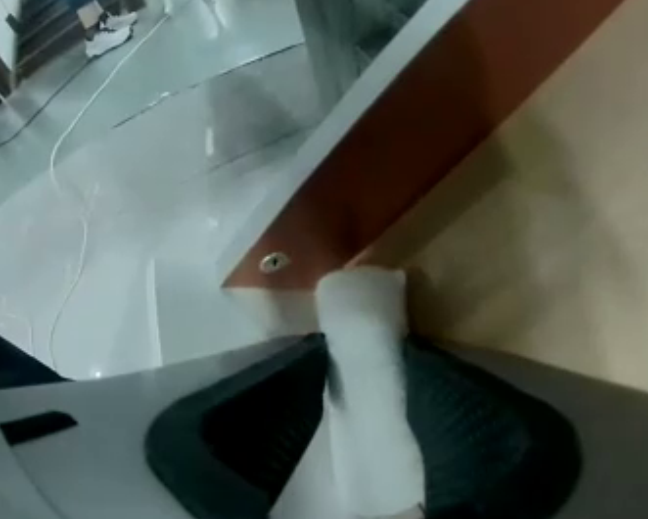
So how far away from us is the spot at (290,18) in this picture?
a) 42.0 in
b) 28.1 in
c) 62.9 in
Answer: b) 28.1 in
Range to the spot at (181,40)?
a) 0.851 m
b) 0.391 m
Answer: a) 0.851 m
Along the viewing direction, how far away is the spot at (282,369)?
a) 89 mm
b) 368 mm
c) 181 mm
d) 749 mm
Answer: a) 89 mm
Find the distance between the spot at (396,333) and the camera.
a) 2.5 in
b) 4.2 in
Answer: b) 4.2 in
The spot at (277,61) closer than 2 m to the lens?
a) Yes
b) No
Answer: a) Yes
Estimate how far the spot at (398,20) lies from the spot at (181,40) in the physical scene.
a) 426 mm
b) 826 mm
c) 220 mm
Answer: b) 826 mm
